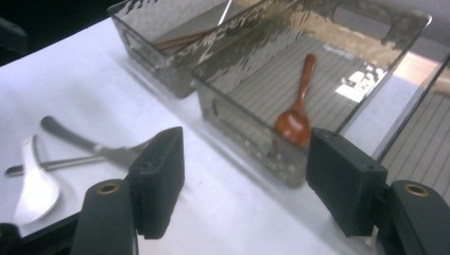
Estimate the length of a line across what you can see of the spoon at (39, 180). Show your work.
Physical size: about 3.8 cm
Edge pixels: (23, 179), (56, 183)
Size in pixels = sqrt((56 - 23)^2 + (183 - 179)^2) = 33 px
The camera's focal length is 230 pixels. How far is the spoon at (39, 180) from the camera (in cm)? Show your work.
Depth = focal length * physical size / size in pixels = 230 * 3.8 / 33 = 26.5 cm
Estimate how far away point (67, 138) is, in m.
0.29
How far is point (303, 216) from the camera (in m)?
0.23
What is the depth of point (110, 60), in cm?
38.4
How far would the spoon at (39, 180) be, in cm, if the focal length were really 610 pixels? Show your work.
Depth = focal length * physical size / size in pixels = 610 * 3.8 / 33 = 70.2 cm
